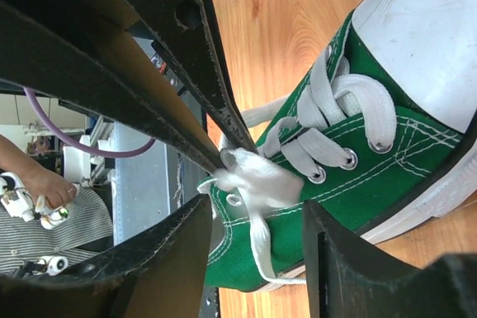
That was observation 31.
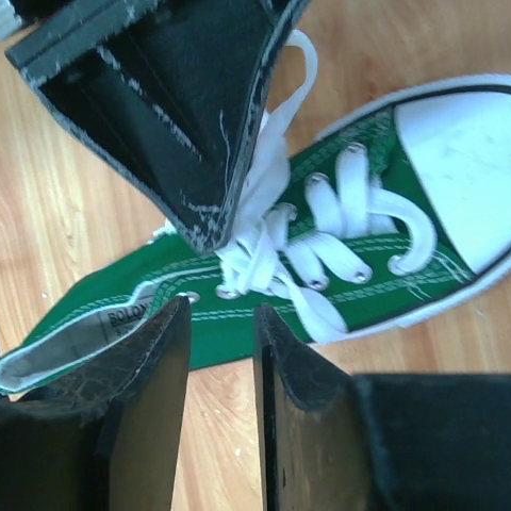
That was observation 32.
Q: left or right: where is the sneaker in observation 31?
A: Right.
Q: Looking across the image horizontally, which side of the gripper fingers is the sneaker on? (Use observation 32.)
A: Right.
